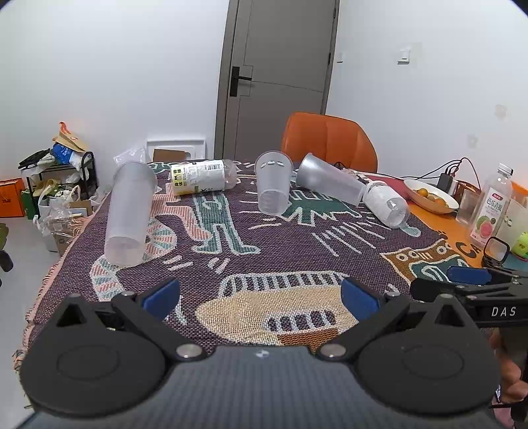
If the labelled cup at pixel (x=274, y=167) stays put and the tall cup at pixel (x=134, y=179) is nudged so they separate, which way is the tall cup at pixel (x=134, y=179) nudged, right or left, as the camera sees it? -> left
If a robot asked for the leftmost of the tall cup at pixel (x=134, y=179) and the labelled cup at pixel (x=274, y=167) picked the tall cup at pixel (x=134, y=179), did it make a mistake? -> no
